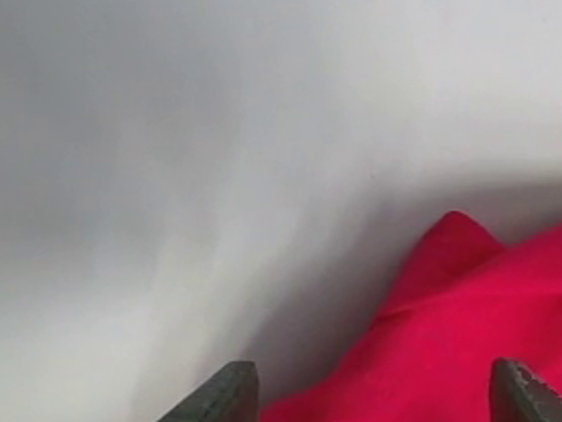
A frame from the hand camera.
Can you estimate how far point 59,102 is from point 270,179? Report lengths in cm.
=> About 4.3 centimetres apart.
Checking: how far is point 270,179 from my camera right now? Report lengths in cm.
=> It's roughly 16.5 centimetres from the lens.
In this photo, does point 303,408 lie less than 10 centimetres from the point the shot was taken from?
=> no
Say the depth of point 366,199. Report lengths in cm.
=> About 17.6 centimetres.
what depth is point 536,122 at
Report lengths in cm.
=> Close to 18.4 centimetres.
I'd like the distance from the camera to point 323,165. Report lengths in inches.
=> It's roughly 6.6 inches from the lens.
